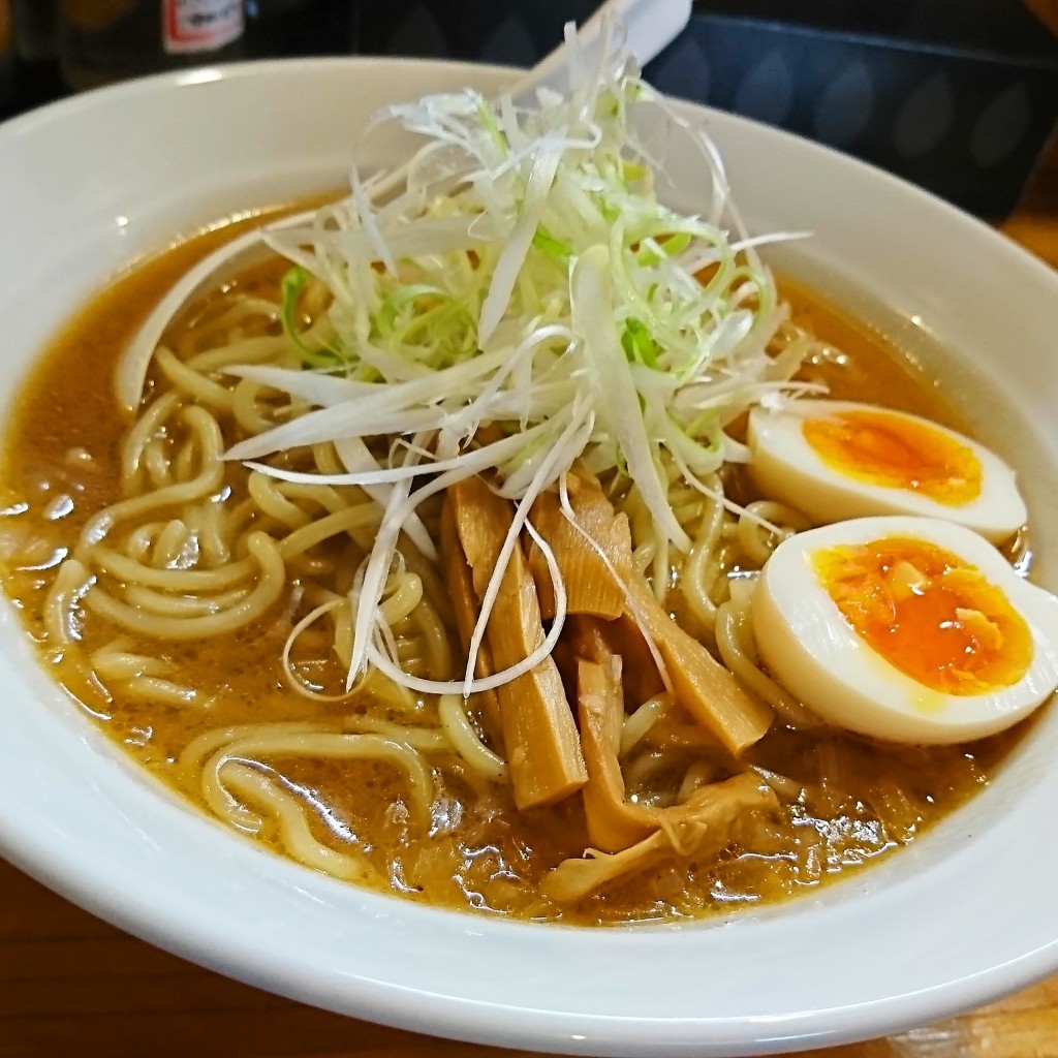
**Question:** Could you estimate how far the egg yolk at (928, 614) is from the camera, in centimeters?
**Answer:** 25.7 cm

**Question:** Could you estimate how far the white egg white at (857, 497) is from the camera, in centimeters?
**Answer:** 27.9 cm

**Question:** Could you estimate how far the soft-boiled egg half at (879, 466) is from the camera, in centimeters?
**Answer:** 29.0 cm

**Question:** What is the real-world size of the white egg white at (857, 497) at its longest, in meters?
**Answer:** 0.051 m

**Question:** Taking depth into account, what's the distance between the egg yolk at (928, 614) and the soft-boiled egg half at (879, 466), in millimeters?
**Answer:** 42 mm

